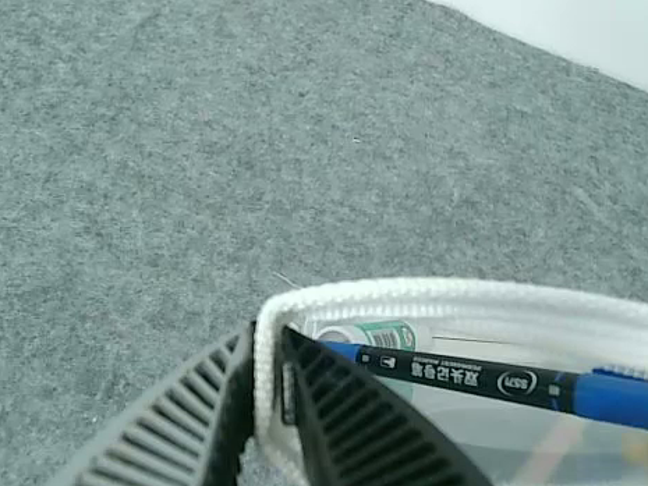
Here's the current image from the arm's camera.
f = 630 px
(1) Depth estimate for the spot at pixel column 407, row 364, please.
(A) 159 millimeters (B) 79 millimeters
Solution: A
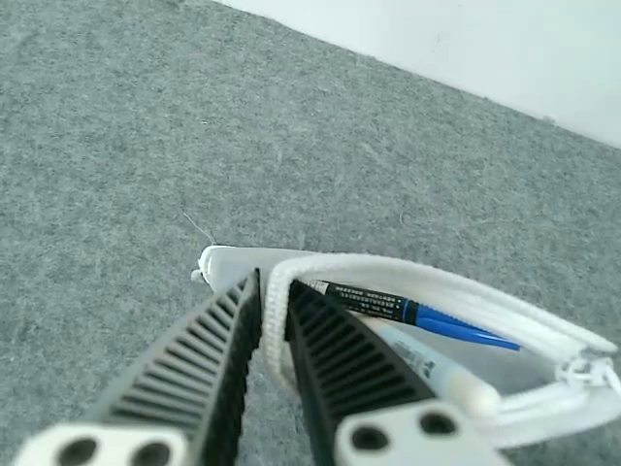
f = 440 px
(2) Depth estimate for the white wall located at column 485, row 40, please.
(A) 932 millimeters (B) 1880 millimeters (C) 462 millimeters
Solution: C
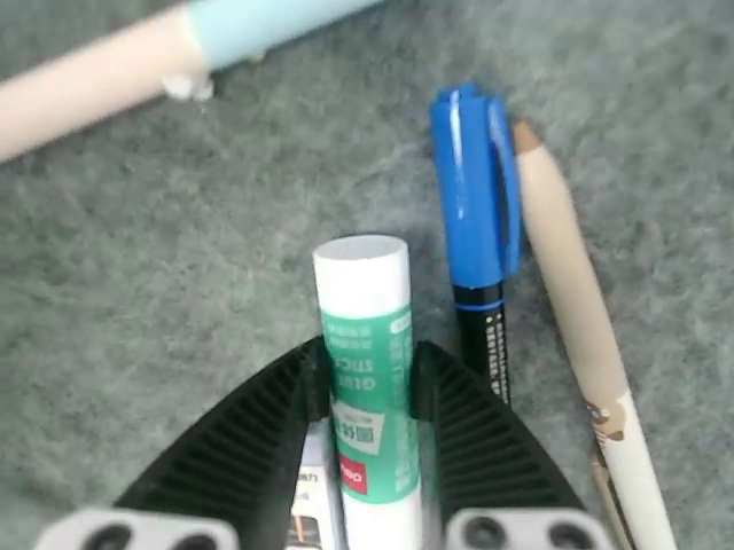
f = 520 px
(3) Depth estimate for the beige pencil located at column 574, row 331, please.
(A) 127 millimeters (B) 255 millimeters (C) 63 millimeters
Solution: A
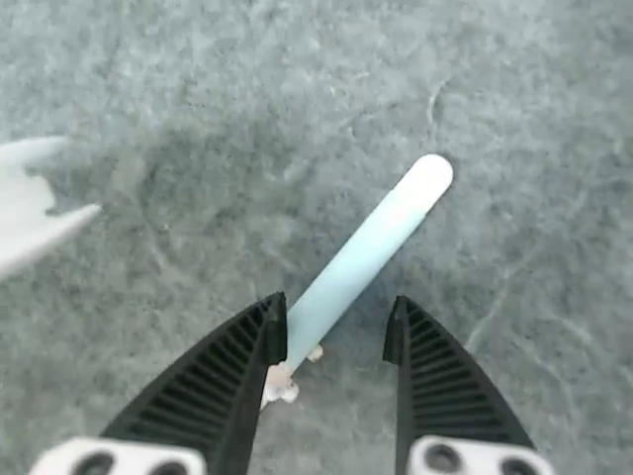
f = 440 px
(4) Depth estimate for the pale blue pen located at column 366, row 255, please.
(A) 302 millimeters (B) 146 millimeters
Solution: B
